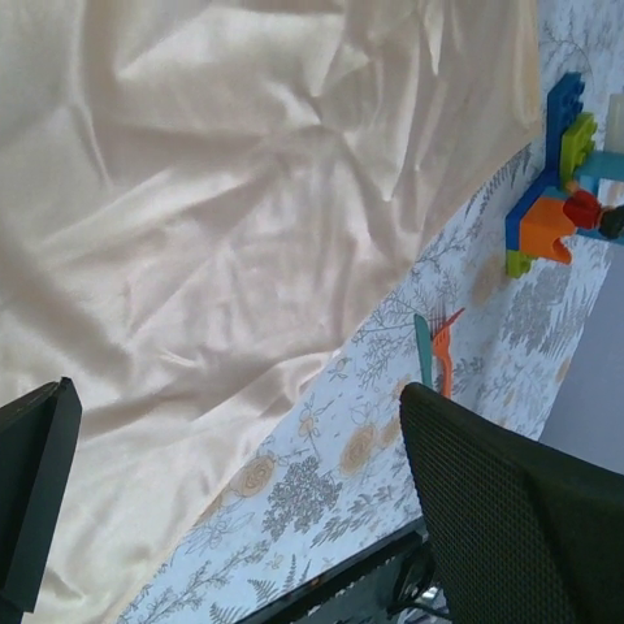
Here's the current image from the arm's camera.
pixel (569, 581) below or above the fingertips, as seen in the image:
below
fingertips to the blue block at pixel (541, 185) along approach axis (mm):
278
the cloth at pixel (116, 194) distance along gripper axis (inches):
2.9
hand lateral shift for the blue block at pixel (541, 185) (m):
0.235 to the right
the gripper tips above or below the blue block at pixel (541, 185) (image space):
below
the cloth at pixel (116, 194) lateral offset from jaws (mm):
42 to the left
